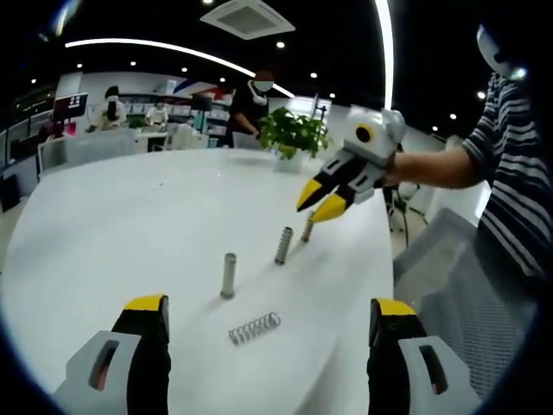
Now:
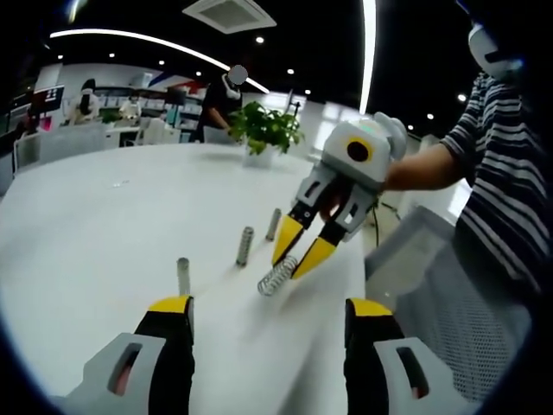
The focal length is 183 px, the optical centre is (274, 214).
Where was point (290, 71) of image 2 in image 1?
[313, 75]
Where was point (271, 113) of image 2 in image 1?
[300, 118]
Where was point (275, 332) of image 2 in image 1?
[308, 328]
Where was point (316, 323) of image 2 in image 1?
[347, 321]
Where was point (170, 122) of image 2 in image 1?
[198, 127]
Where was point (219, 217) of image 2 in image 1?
[255, 220]
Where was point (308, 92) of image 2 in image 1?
[332, 95]
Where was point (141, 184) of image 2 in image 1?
[175, 187]
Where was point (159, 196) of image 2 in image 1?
[194, 199]
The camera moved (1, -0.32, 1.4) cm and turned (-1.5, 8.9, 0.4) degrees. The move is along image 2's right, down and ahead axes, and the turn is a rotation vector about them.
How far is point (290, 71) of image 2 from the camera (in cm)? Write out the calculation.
Same point in image 1: (313, 75)
Lens distortion: too large to triangulate
Depth by eye ≈ 346.7 cm
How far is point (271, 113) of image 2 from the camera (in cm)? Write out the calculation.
Same point in image 1: (300, 118)
Lens distortion: too large to triangulate
Depth by eye ≈ 81.2 cm
